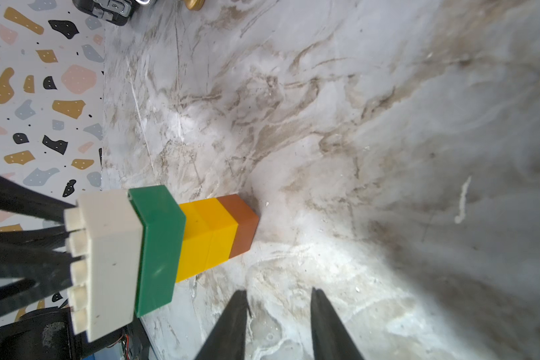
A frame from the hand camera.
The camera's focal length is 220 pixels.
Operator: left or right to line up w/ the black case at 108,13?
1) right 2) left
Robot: 2
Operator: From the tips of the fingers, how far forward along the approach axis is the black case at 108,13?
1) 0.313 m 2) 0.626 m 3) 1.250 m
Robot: 1
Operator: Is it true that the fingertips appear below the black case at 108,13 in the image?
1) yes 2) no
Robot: 1
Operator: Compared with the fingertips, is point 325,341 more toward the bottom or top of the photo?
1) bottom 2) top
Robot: 1
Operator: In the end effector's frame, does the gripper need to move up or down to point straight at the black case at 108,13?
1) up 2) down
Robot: 1
